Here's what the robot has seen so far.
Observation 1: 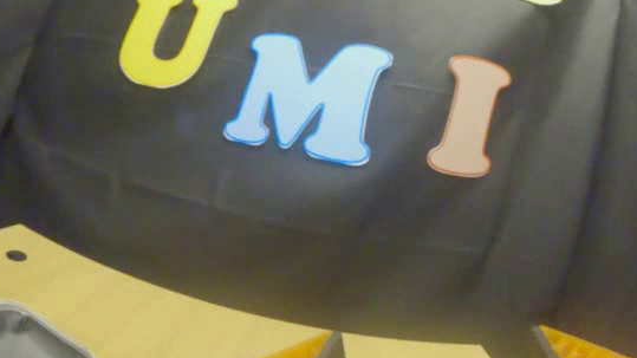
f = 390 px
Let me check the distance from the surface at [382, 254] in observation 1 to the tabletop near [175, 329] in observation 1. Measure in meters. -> 0.439
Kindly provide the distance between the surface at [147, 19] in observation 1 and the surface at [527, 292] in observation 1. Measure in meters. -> 1.196
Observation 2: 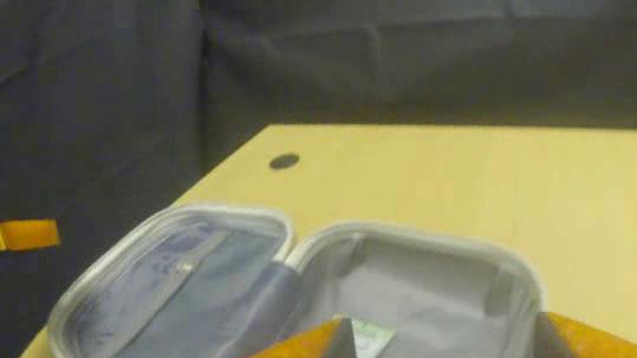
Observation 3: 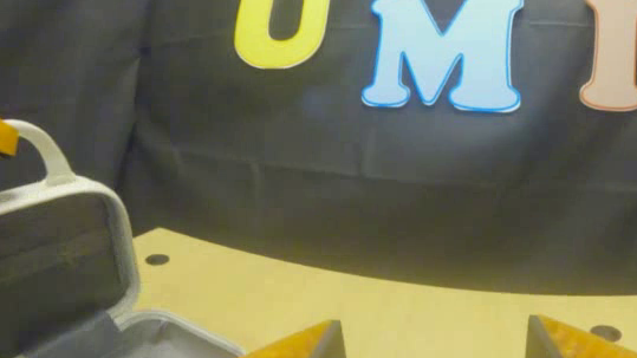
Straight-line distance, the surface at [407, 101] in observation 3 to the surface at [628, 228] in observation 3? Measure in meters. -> 0.536
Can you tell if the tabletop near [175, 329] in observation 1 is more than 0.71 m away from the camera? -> no
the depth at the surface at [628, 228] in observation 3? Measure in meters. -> 0.531
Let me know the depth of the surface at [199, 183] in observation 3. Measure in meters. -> 1.016
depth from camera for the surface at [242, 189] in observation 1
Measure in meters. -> 0.786
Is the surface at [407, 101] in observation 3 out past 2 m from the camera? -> no
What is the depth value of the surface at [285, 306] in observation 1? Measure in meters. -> 0.767
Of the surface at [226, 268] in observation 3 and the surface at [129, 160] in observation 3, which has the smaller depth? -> surface at [226, 268] in observation 3
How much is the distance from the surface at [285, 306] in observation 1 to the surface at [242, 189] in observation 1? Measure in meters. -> 0.290
